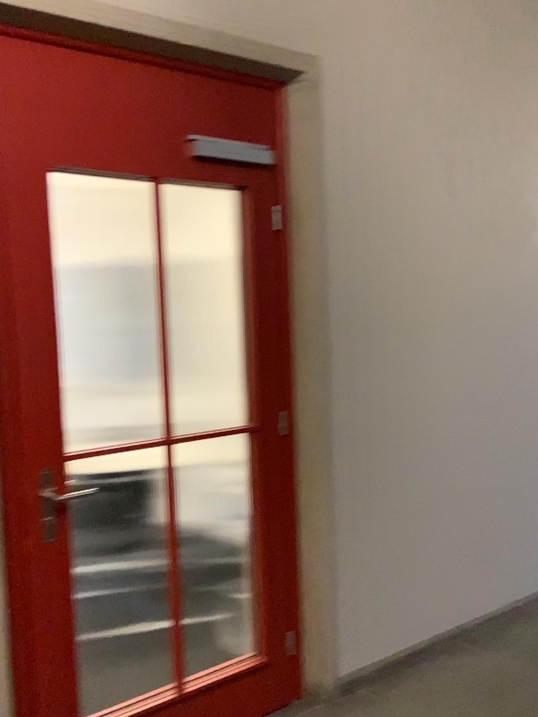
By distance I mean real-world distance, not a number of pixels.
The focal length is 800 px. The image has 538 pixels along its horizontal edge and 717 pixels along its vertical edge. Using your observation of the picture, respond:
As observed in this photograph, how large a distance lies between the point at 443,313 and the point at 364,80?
106cm

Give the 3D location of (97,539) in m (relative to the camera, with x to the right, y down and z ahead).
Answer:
(-0.85, 0.89, 3.93)

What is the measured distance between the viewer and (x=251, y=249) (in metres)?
2.97

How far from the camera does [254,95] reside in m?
2.98

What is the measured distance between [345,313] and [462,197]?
3.10 ft

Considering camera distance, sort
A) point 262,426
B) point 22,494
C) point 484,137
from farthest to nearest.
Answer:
point 484,137, point 262,426, point 22,494

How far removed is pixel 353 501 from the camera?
322 cm

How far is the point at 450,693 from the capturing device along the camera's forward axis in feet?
10.3

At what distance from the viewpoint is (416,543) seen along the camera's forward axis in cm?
351

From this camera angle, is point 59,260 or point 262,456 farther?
point 262,456

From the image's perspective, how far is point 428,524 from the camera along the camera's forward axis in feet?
11.7

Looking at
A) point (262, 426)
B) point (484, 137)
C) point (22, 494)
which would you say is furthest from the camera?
point (484, 137)

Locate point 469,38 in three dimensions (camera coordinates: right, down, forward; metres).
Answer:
(0.91, -1.45, 3.67)

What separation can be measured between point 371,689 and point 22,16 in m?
2.70

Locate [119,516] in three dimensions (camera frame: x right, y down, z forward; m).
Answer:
(-0.74, 0.79, 3.95)

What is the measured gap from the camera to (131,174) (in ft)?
8.51

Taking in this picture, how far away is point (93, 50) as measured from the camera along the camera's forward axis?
2511 mm

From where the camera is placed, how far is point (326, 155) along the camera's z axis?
309 centimetres

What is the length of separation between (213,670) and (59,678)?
621 mm

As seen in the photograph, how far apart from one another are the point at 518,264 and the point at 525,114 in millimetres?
747

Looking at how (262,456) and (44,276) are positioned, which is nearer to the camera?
(44,276)

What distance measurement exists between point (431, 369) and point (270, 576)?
1.18 meters
